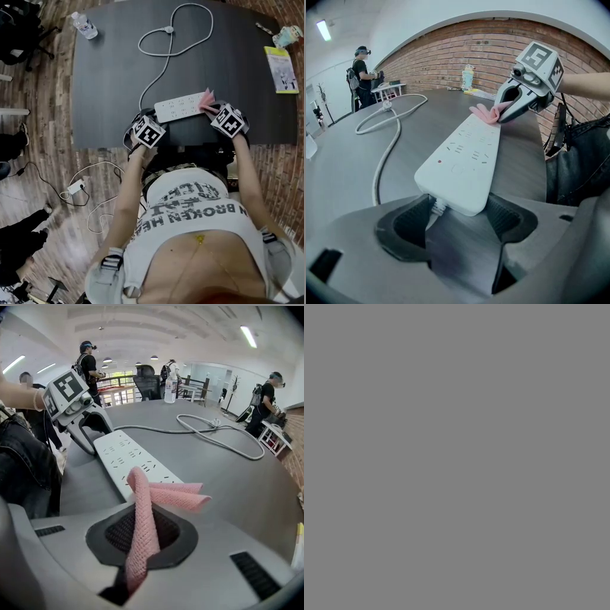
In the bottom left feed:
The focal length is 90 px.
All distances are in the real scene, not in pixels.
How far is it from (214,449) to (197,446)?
5.8 cm

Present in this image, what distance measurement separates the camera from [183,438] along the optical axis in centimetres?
26.9

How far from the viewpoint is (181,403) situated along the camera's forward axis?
0.57 meters

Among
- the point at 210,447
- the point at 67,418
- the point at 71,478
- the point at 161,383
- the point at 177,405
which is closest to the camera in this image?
the point at 67,418

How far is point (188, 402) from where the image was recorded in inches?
24.15

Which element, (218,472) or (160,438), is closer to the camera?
(218,472)

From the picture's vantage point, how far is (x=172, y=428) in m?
0.31

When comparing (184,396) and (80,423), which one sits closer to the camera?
(80,423)

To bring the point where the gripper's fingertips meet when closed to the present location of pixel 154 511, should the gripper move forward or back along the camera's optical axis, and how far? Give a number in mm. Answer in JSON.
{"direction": "back", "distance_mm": 22}

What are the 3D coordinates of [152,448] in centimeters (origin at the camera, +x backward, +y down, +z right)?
(-23.1, -2.4, 0.1)

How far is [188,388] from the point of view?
225.2cm

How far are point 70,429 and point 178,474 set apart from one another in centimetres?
25.1

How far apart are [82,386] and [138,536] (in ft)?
0.89

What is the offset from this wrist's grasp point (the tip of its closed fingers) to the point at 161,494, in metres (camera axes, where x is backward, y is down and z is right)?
(-0.018, 0.001, 0.030)

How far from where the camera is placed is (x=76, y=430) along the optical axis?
155 mm

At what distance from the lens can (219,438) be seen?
0.946 feet

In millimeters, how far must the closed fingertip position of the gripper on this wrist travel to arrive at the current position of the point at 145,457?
80

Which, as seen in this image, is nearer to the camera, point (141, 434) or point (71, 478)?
point (71, 478)

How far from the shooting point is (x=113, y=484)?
0.16 meters

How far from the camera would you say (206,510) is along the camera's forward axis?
131mm

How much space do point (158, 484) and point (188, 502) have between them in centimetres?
5.1

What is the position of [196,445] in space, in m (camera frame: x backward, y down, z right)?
(-0.251, -0.037, 0.131)

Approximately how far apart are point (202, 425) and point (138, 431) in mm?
280

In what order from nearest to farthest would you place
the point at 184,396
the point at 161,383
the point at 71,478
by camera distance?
1. the point at 71,478
2. the point at 161,383
3. the point at 184,396

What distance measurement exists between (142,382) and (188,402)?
1.01 meters

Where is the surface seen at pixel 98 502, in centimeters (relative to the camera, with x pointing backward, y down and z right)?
(-13.2, 7.9, -9.3)

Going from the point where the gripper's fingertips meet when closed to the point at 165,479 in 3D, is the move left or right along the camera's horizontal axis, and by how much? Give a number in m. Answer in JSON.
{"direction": "right", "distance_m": 0.037}
